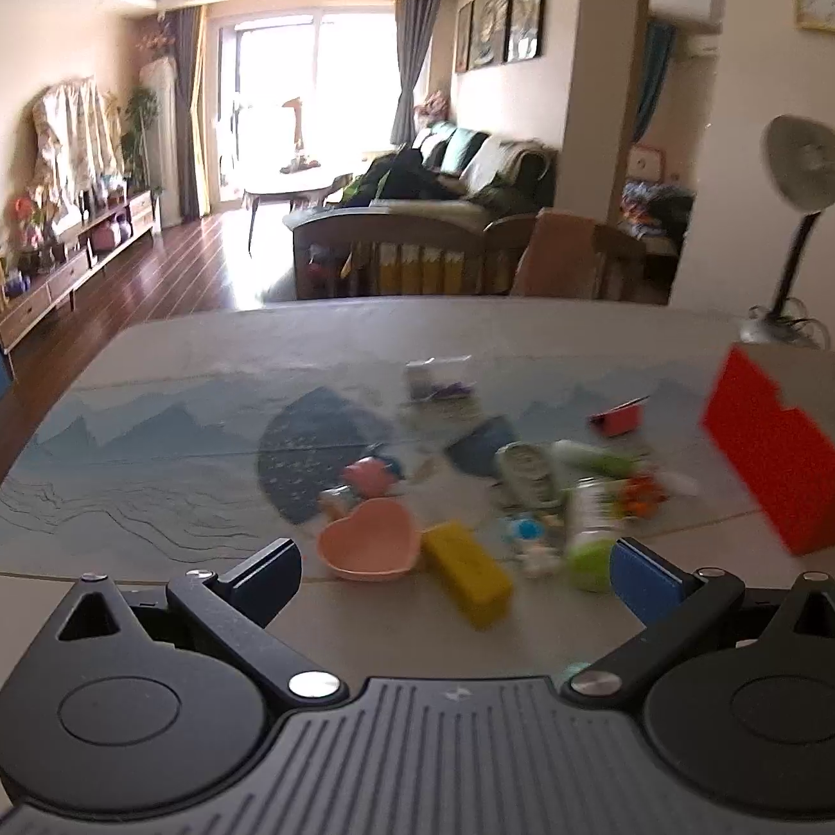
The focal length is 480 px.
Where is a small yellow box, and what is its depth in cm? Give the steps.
Location: (480, 587)
Edge pixels: (446, 585), (489, 556)
Apparent span = sqrt((489 - 446)^2 + (585 - 556)^2) = 52 px
Real span: about 3.4 cm
Depth = focal length * real span / apparent span = 480 * 3.4 / 52 = 31.4 cm
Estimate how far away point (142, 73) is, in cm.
265.7
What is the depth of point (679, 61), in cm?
345.1
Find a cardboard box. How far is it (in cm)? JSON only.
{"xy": [823, 439], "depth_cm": 32.2}
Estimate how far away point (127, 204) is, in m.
2.771
